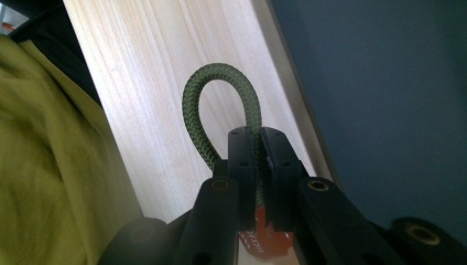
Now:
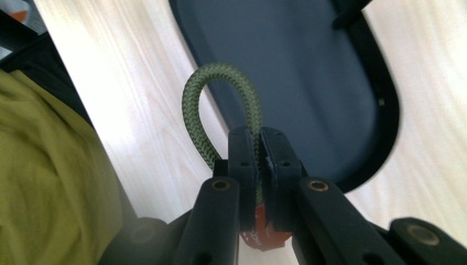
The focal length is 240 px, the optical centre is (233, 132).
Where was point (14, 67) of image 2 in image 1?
[26, 37]
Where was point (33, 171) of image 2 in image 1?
[32, 175]
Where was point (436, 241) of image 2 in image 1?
on the gripper
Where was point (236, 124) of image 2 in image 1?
[327, 145]
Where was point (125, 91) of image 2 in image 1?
[156, 77]
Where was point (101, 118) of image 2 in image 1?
[120, 115]
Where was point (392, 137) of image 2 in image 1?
out of view
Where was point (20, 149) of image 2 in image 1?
[17, 144]
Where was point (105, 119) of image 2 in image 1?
[125, 118]
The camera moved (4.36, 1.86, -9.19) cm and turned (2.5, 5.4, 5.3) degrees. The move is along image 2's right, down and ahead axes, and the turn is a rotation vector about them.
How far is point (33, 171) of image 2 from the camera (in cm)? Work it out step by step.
Match in image 1: (32, 175)
Lens distortion: small
Without the rotation = (32, 175) rotated by (-2.5, -5.4, -5.3) degrees = (-6, 212)
Shift in y = 212 - 171 = 41 px
Pixels from centre = 212 - 132 = 80 px
Depth = (focal length · move down - pixels from centre · move ahead) / shift = (240 · 1.86 - 80 · (-9.19)) / 41 = (446.4 - (-735.2)) / 41 = 1181.6 / 41 = 28.8 cm
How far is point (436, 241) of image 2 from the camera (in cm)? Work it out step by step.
Match in image 1: it moves with the camera, so can't triangulate
Estimated depth ≈ 5.3 cm
